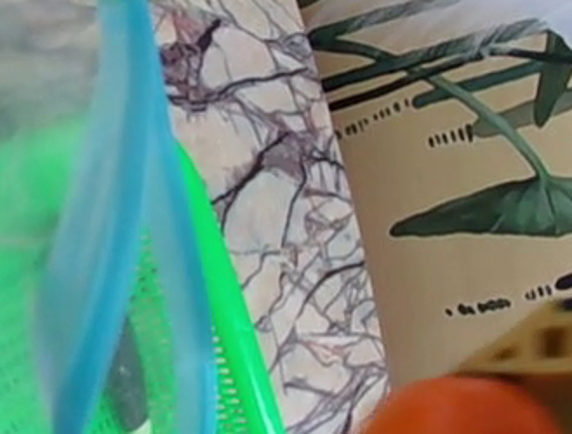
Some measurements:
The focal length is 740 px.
**I'd like the distance from the camera to the surface at column 388, row 106. Report lengths in centimeters.**
81.4 centimeters

**Tell me if the surface at column 536, row 290 is beyond 30 centimeters from the camera.**
yep

**Could you estimate how far the surface at column 312, row 282 is from the camera, in centimeters?**
70.0 centimeters

